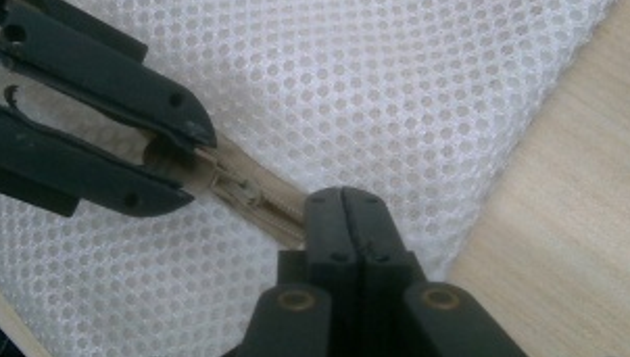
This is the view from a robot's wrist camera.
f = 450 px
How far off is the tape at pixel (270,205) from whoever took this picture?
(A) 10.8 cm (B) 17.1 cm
A
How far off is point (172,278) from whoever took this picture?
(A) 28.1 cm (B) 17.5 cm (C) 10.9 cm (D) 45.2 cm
C
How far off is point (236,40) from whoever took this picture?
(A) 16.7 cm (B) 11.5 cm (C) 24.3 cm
B
